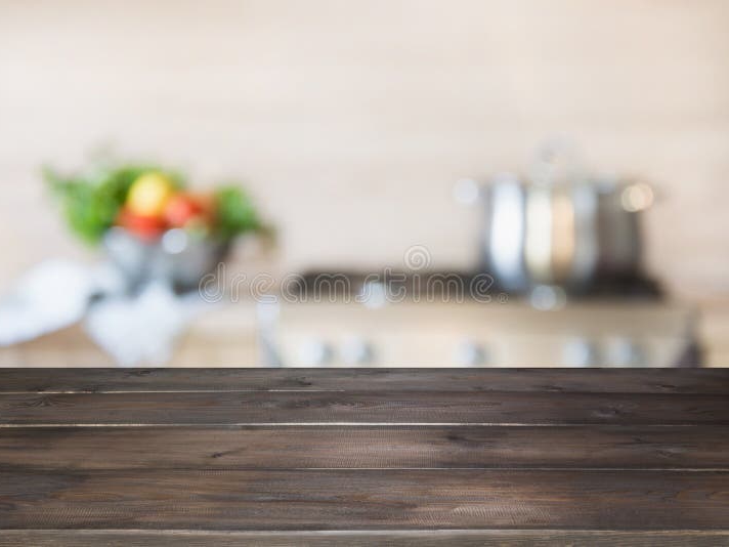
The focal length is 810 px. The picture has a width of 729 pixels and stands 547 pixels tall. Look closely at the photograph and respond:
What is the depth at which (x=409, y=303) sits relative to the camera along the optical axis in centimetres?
151

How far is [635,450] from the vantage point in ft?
1.71

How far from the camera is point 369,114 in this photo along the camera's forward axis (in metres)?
1.96

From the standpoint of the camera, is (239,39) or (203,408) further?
(239,39)

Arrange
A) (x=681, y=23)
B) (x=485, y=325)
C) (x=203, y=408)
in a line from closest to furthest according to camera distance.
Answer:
(x=203, y=408)
(x=485, y=325)
(x=681, y=23)

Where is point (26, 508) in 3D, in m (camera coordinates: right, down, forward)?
(-0.18, 0.13, 0.44)

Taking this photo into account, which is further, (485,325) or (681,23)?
(681,23)

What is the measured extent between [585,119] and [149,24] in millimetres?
1070

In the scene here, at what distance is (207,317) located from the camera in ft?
5.05

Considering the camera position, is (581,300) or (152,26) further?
(152,26)

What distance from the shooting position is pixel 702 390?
649 mm

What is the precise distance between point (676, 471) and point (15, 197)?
187 centimetres

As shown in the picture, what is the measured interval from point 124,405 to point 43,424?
0.06 metres

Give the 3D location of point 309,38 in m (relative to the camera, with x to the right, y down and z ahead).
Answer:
(-0.13, -0.56, 1.94)

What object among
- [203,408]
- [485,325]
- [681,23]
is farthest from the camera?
[681,23]

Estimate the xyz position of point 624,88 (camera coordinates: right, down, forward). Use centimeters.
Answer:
(62, -44, 194)

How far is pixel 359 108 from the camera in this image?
1.96 m

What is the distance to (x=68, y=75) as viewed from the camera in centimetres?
196

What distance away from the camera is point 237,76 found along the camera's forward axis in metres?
1.95

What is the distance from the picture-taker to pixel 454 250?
1.97 meters

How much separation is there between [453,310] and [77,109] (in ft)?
3.57

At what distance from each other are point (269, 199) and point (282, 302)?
1.69 ft

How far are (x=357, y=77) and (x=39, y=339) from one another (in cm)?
94
